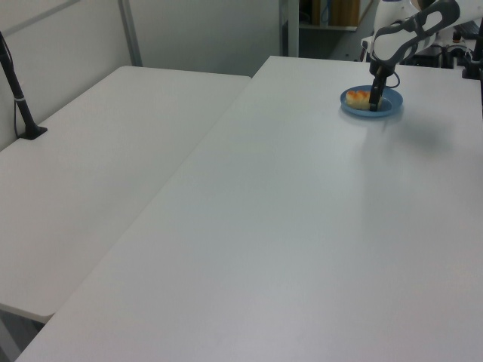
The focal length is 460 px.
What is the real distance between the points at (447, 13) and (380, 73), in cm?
34.3
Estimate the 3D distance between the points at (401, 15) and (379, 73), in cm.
18.8
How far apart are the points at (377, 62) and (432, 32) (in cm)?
28.4
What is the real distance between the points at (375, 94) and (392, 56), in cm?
21.5
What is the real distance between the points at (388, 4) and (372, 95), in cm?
27.2
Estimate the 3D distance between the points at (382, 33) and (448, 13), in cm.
18.4
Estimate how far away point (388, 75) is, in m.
1.389
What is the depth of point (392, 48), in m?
1.186
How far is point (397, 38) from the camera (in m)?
1.168
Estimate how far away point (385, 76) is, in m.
1.392
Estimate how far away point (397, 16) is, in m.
1.254
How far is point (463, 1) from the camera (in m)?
1.031
